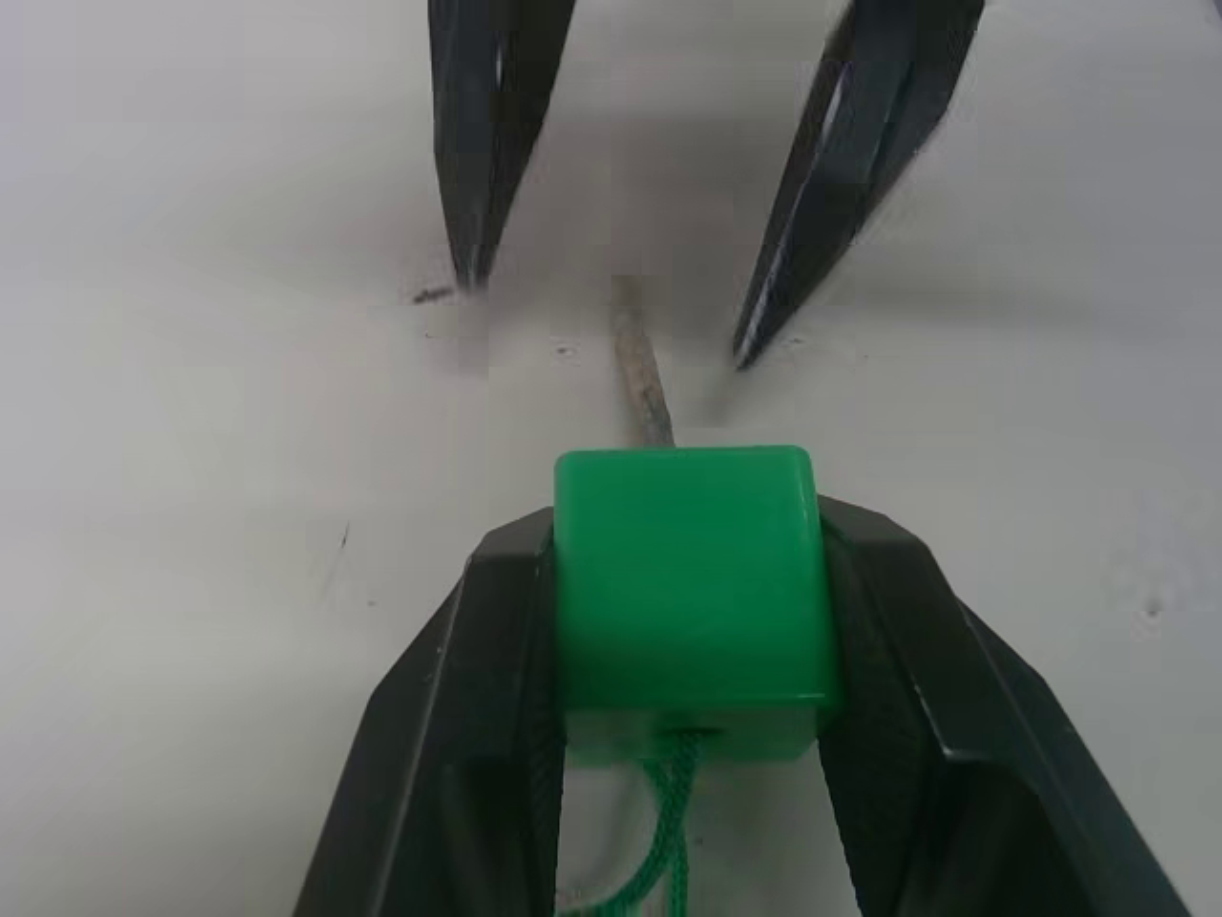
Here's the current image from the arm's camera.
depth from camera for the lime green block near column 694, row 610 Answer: I'd estimate 7.5 centimetres.
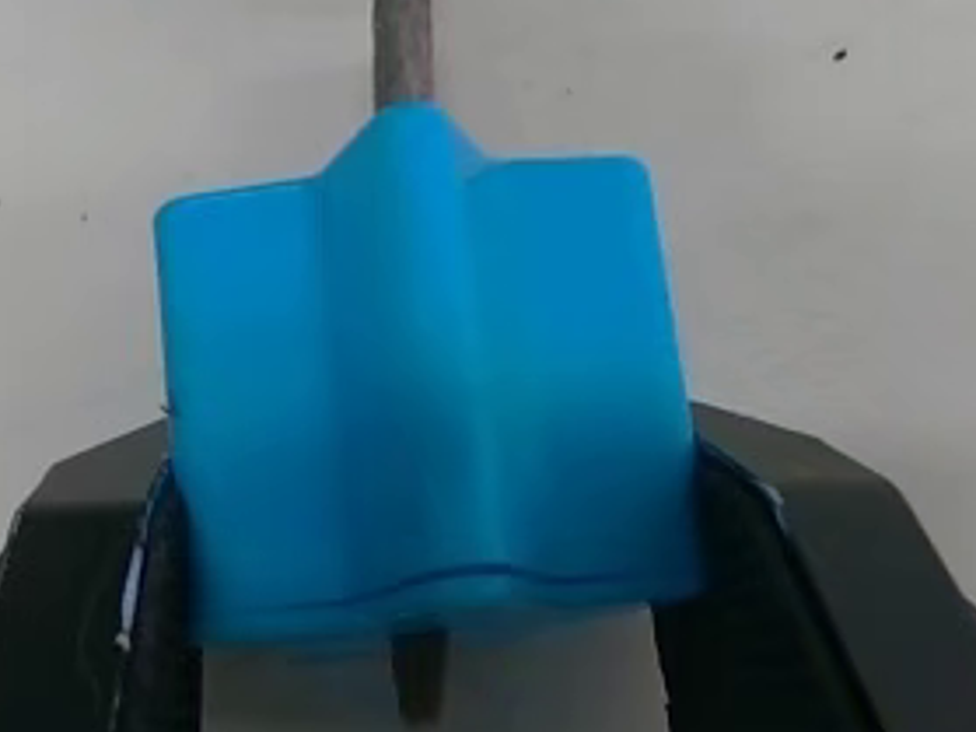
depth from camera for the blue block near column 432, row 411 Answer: I'd estimate 7.8 centimetres.
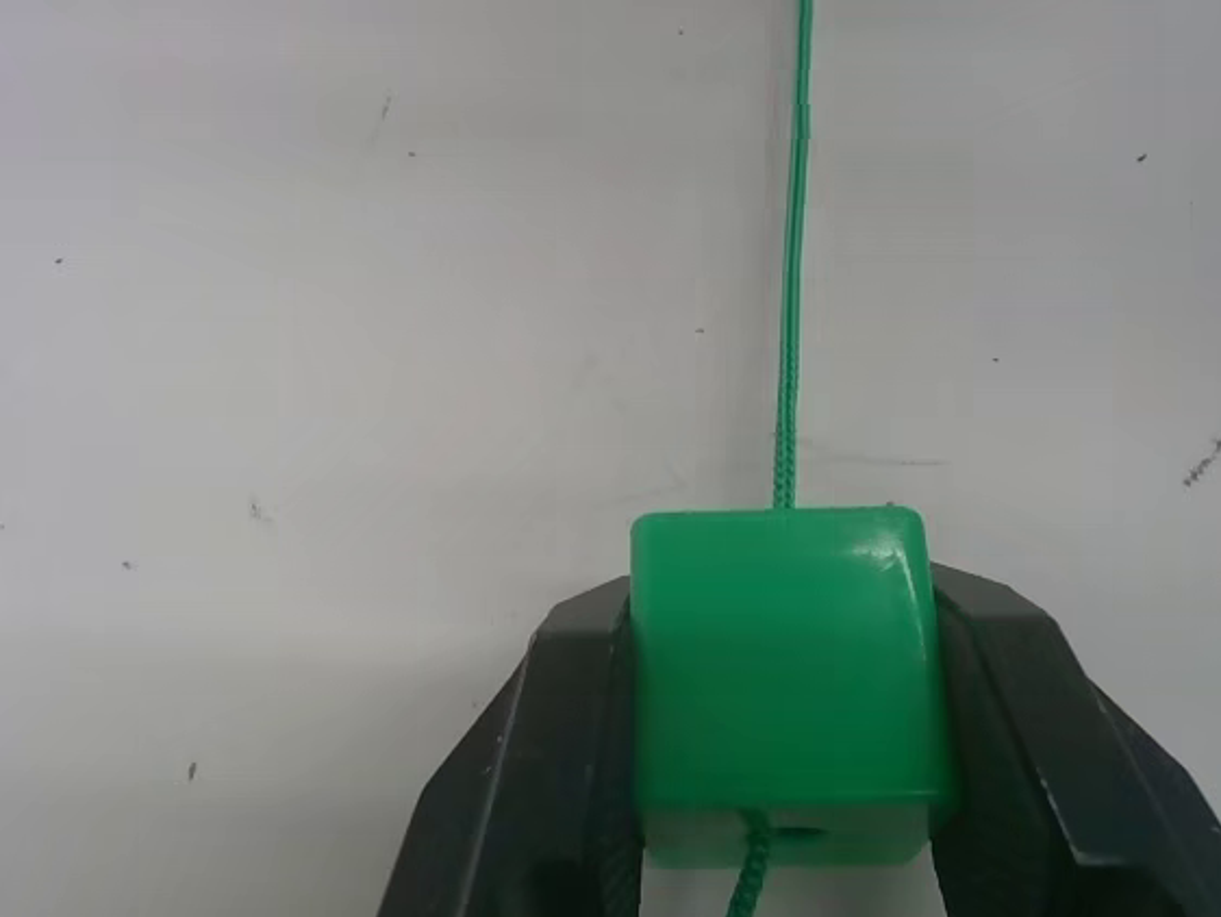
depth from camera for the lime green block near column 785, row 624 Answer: I'd estimate 7.8 centimetres.
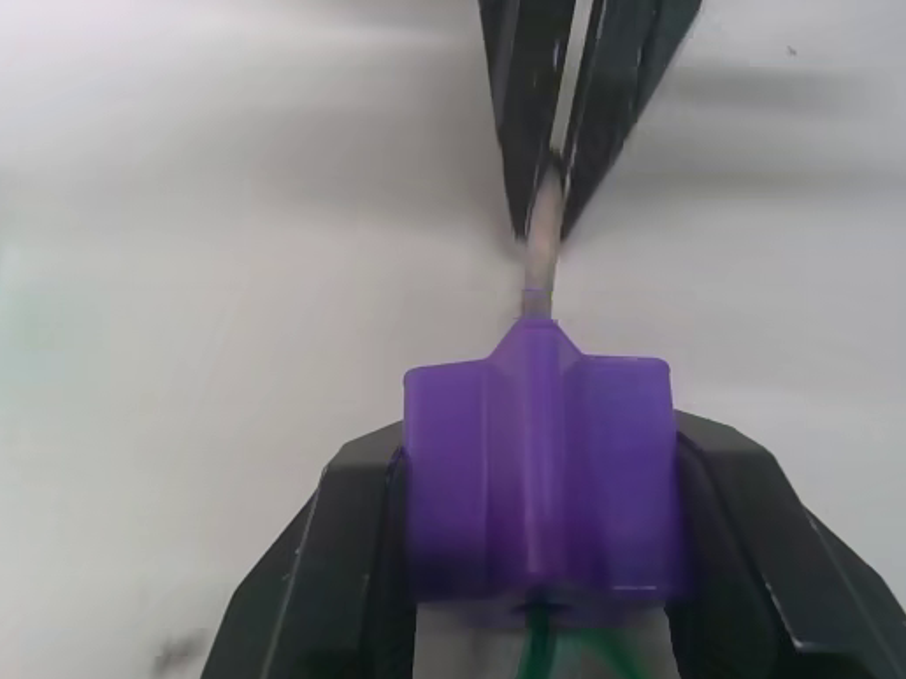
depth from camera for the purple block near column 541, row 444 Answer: I'd estimate 7.4 centimetres.
